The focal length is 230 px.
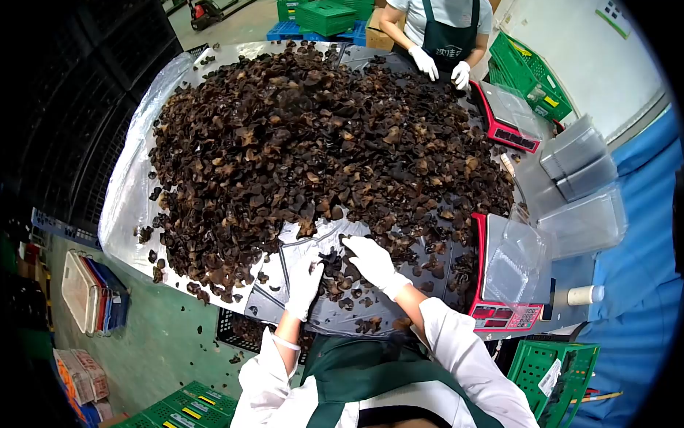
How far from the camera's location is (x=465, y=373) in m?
0.234

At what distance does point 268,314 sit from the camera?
49.6cm

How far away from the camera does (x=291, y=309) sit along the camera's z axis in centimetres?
42.9

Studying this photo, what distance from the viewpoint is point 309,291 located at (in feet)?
1.497

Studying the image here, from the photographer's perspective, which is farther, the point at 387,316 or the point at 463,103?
the point at 463,103

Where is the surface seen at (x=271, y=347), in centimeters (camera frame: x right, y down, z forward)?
(-13.9, 26.1, 37.1)

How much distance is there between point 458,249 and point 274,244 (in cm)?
49.4

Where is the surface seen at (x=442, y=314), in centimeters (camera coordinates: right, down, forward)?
(18.0, 18.0, 34.9)

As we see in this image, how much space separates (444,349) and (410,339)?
186 millimetres

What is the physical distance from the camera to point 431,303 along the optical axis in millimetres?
377

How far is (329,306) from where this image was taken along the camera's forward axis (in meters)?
0.507

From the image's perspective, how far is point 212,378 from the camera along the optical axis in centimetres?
109.8

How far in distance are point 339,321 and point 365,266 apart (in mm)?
154

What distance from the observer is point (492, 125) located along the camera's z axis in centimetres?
65.1

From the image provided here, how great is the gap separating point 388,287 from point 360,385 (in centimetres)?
23.6

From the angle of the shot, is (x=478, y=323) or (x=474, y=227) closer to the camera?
(x=478, y=323)

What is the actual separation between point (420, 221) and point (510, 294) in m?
0.318

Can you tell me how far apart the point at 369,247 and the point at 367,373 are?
11.39 inches

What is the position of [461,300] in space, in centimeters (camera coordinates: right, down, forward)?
(32.2, 23.1, 51.6)

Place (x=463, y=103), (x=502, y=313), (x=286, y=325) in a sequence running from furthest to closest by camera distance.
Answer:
(x=463, y=103)
(x=502, y=313)
(x=286, y=325)

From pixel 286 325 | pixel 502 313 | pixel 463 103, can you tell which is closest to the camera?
pixel 286 325

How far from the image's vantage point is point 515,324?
0.457 metres
